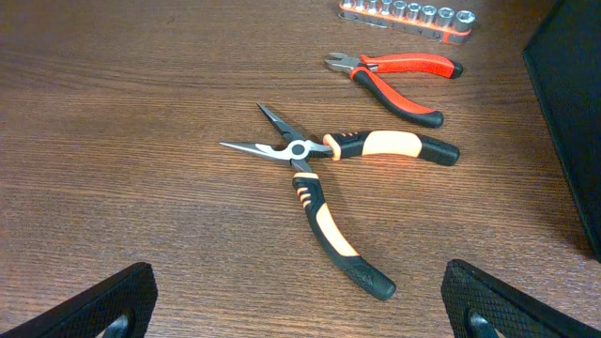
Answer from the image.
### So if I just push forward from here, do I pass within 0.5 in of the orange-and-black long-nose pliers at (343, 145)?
Nope.

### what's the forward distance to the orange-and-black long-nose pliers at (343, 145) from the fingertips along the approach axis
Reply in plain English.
Approximately 4.9 in.

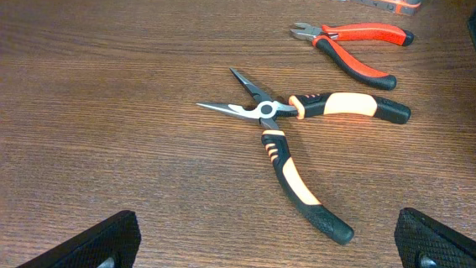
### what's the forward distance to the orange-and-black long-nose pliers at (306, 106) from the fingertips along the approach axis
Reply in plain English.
Approximately 4.9 in.

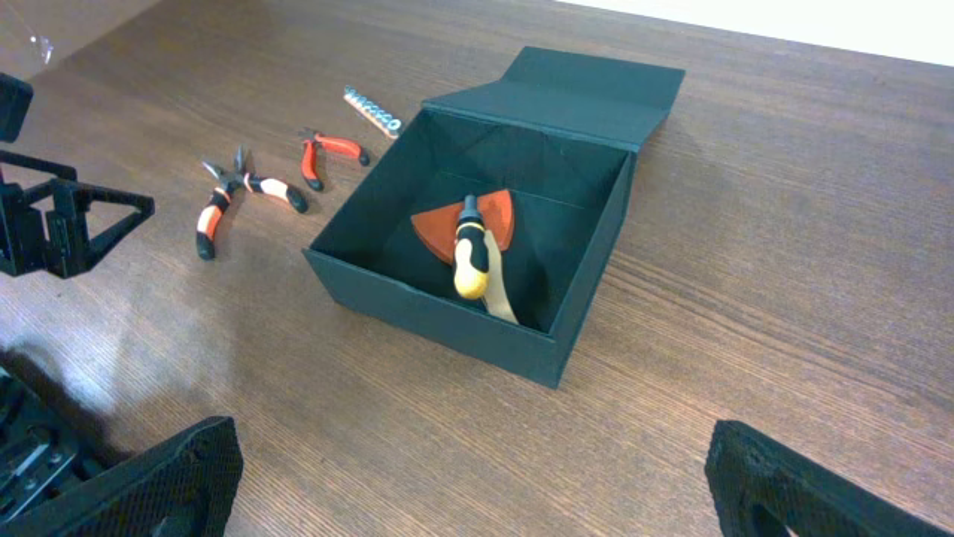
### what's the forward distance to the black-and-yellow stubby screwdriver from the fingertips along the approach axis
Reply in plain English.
Approximately 10.7 in.

